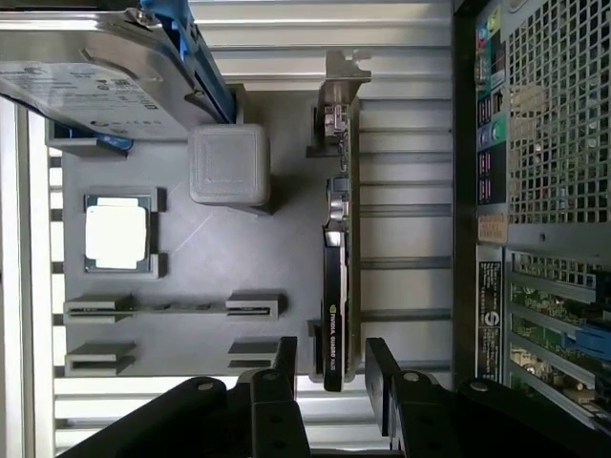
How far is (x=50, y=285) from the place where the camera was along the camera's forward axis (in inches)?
11.08

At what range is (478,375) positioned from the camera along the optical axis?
0.27 metres

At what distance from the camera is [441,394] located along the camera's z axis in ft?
0.33

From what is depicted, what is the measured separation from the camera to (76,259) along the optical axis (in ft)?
0.90

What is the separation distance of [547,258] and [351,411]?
0.579 ft

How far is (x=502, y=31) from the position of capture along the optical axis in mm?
223

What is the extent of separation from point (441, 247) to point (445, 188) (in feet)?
0.14

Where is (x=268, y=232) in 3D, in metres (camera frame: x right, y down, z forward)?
(-0.027, 0.000, 0.275)

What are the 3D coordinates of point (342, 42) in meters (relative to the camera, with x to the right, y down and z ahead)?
(0.027, -0.142, 0.279)

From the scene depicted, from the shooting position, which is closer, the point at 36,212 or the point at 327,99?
the point at 327,99

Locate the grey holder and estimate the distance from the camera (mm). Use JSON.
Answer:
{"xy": [221, 259], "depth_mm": 275}

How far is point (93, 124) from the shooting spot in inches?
9.03

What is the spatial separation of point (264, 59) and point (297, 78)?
0.03 m

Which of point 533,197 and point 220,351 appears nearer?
point 533,197

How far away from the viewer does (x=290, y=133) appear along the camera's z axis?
0.896 feet

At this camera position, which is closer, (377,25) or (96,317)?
(96,317)

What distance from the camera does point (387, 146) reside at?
11.01 inches

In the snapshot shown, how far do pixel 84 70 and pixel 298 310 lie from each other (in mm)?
194
